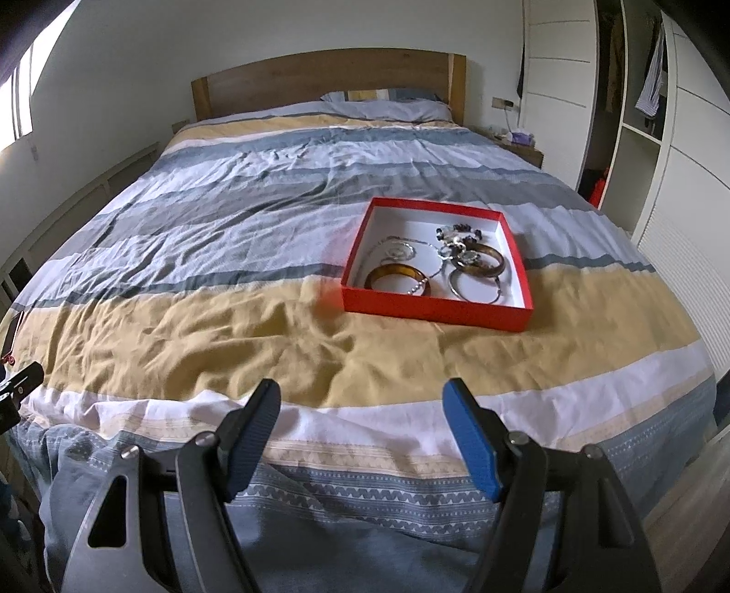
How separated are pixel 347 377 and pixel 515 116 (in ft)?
7.41

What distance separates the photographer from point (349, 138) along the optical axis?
3.146ft

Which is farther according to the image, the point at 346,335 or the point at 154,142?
the point at 154,142

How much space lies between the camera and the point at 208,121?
4.177ft

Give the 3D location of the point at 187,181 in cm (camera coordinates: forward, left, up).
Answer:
(71.8, 56.6, 37.4)

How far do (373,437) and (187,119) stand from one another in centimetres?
233.4

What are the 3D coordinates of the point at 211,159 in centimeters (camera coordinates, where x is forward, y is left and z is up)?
(89.7, 59.8, 54.4)

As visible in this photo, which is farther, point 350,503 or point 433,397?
point 433,397

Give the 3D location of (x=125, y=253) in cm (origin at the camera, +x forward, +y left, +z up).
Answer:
(41.6, 48.9, 9.5)

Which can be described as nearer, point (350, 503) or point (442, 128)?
point (350, 503)

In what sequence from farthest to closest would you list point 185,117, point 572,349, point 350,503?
point 185,117
point 572,349
point 350,503

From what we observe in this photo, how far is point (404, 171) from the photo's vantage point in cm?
61.7

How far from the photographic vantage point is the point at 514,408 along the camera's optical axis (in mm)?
200

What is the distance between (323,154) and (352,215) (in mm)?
449

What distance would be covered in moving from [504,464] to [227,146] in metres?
1.40

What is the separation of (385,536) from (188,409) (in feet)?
0.57

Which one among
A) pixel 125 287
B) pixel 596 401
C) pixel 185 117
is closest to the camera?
pixel 596 401

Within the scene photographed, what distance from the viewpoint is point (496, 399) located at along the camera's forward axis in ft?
0.68

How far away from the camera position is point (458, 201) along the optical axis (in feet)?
1.60

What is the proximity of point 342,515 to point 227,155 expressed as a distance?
1.18 metres

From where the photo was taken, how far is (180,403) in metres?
0.19

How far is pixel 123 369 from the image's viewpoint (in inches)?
8.62

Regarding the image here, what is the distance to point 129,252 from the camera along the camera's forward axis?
1.359ft
